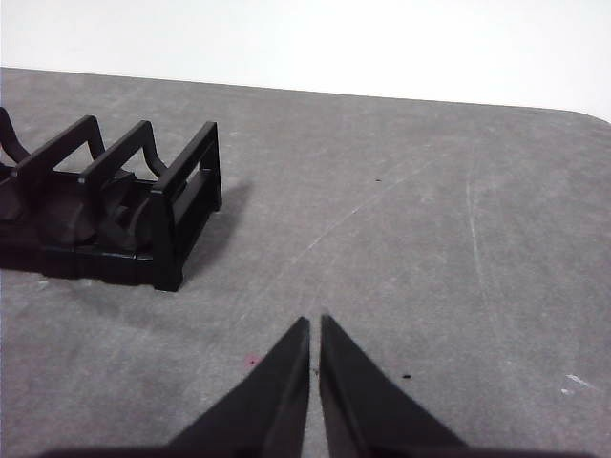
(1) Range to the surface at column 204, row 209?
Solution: ~357 mm
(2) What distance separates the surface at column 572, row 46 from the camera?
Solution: ~640 mm
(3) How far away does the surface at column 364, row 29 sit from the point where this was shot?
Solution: ~642 mm
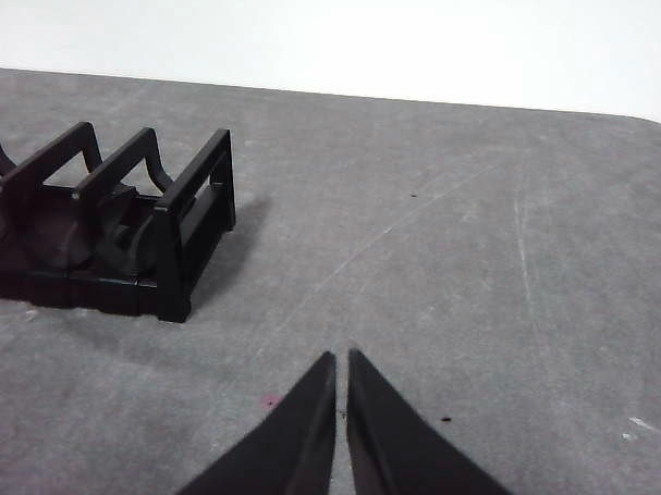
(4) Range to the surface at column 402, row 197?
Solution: ~450 mm
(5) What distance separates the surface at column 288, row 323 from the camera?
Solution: ~301 mm
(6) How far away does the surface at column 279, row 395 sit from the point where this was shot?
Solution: ~256 mm
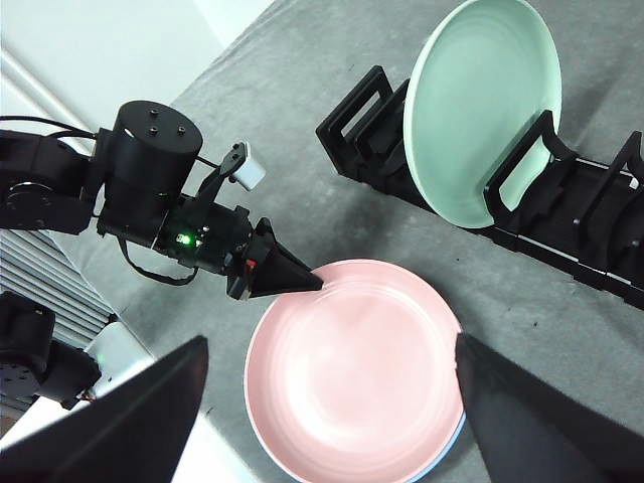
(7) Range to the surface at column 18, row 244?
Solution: ~1431 mm
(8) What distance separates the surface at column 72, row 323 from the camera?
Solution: ~1668 mm
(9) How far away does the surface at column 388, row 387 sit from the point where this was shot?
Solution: ~409 mm
